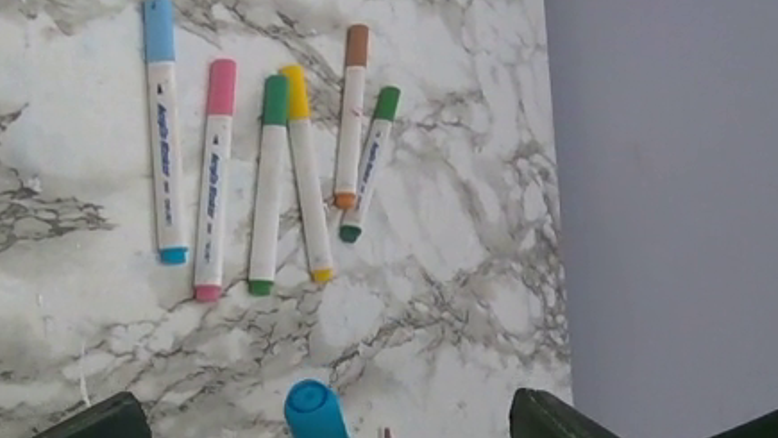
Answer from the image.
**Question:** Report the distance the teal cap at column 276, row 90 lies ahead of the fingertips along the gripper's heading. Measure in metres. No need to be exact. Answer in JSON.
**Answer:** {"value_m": 0.26}

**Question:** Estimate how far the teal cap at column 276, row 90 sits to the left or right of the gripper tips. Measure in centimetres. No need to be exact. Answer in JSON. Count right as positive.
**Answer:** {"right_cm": -4}

